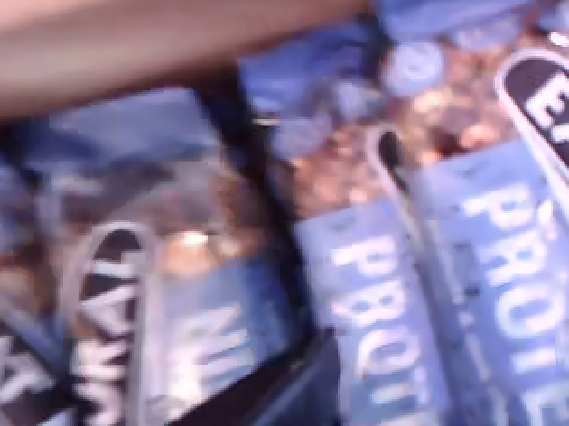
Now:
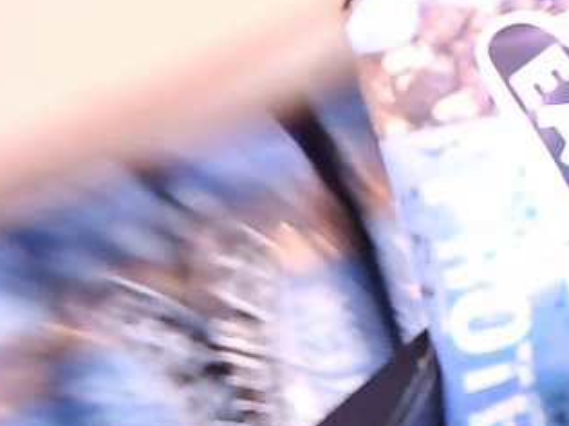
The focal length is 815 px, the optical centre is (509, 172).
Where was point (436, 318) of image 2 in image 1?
moved
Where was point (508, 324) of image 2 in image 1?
moved
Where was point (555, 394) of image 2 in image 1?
moved
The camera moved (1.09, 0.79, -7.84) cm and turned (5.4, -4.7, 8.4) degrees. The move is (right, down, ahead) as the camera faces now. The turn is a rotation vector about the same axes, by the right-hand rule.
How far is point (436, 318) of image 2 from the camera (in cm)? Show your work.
In image 1: it moved, so can't triangulate
Depth by eye ≈ 11.6 cm
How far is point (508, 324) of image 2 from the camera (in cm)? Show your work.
In image 1: it moved, so can't triangulate
Depth by eye ≈ 11.5 cm
